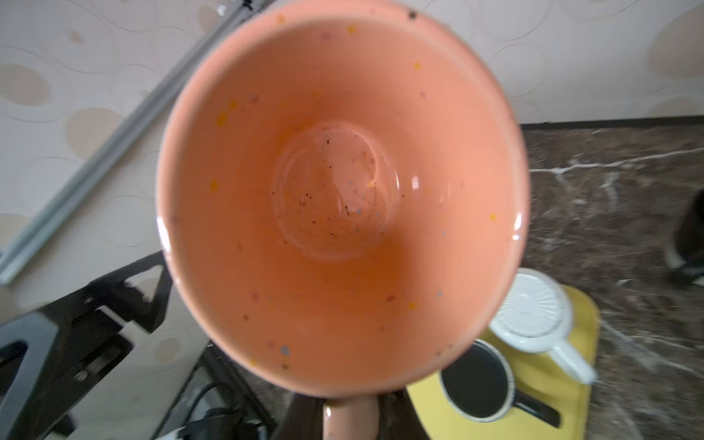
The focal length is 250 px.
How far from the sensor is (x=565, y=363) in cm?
27.6

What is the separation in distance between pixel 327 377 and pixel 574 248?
1.528 ft

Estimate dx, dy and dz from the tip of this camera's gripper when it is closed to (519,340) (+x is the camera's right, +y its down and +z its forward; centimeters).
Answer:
(19.7, 8.5, 19.4)

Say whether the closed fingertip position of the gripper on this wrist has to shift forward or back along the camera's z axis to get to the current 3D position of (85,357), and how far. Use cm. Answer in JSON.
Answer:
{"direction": "forward", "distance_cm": 10.0}

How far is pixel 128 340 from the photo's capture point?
0.751ft

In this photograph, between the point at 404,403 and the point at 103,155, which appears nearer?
the point at 404,403

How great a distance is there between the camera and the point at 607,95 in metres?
0.437

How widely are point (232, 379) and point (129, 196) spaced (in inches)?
24.02

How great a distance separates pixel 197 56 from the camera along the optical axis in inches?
21.52

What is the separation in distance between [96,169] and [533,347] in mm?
745

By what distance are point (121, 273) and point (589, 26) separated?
2.216 ft

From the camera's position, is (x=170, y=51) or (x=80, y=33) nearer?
(x=80, y=33)

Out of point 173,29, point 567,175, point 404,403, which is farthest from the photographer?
point 173,29

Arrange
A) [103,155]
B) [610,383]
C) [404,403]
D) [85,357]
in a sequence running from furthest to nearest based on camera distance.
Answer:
1. [103,155]
2. [610,383]
3. [85,357]
4. [404,403]

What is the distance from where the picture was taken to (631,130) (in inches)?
16.34

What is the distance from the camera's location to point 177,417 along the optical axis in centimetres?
6.1

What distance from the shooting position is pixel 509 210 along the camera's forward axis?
64mm

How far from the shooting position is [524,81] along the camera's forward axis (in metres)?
0.486

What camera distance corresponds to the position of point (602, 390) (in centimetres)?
29.5

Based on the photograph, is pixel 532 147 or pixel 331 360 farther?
pixel 532 147

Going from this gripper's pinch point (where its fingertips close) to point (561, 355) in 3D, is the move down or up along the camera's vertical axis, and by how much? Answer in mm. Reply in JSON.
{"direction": "down", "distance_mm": 92}

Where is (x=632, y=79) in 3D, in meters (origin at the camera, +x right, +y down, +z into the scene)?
(0.462, -0.211, 0.405)

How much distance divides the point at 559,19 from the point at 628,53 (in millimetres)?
115

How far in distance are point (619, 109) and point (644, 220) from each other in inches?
8.58

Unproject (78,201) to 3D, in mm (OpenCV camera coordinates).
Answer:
(-501, -27, 452)

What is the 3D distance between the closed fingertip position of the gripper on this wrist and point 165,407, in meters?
0.830

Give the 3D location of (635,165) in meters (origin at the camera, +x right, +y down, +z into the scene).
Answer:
(0.448, -0.076, 0.389)
